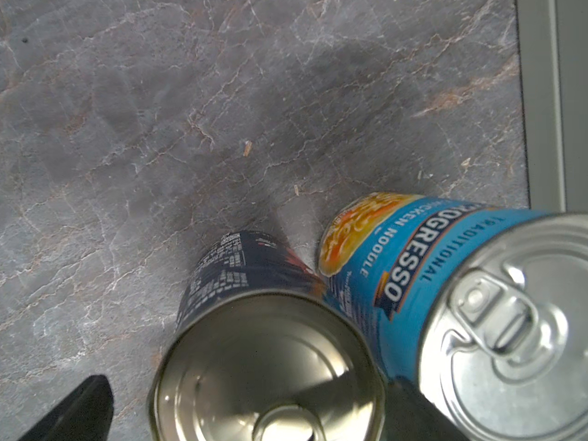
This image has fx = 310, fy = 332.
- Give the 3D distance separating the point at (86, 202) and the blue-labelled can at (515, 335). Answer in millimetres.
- 208 mm
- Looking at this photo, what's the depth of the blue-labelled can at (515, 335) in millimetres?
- 109 mm
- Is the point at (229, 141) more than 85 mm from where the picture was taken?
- Yes
